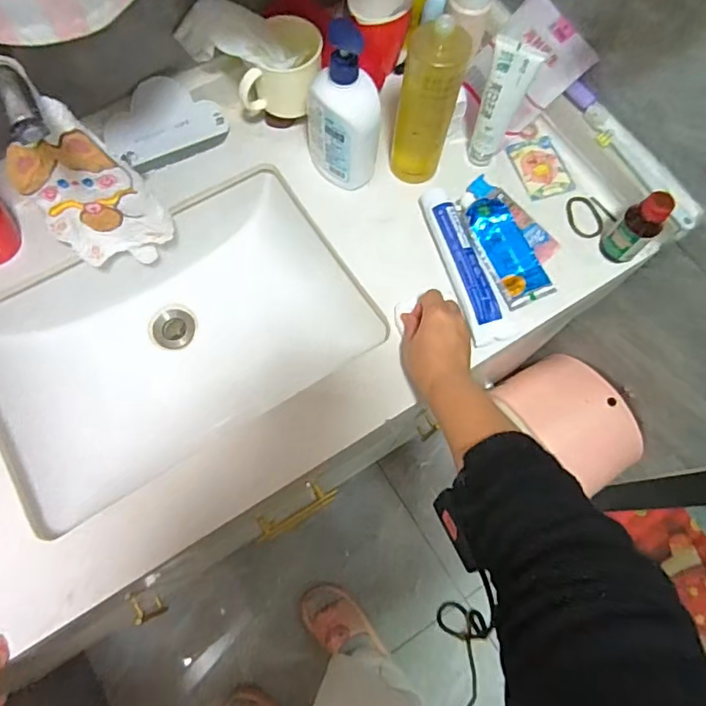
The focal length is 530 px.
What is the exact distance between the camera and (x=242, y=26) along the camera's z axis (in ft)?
1.934

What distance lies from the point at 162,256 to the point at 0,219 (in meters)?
0.199

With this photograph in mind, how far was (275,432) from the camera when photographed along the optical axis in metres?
0.572

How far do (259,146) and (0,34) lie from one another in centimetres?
35.6

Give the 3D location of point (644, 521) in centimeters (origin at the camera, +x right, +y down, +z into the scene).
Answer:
(74.7, 43.2, 139.5)

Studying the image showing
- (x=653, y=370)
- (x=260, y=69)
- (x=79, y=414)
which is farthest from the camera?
(x=653, y=370)

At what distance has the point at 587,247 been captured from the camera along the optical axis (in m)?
0.662

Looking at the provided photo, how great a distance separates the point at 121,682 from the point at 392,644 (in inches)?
25.21

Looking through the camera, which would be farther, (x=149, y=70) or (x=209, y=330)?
(x=209, y=330)

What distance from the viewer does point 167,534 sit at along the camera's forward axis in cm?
53.8

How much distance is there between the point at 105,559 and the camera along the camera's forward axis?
1.719ft

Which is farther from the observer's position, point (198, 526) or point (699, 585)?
point (699, 585)

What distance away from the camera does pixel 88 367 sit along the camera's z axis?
0.723 metres

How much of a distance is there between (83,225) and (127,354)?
21.1 centimetres

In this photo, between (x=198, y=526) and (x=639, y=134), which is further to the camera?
(x=639, y=134)

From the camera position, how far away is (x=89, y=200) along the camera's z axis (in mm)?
566

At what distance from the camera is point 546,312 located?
628 millimetres

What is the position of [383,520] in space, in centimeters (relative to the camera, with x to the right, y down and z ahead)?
(7.4, 41.7, 132.8)

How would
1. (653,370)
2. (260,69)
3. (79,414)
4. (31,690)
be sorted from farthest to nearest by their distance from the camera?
(31,690), (653,370), (79,414), (260,69)

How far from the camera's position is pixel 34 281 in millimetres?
666

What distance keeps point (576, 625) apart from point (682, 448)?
703 mm

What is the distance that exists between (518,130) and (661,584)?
56.4 cm

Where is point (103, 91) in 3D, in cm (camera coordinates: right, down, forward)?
(-29.9, -31.2, 61.8)
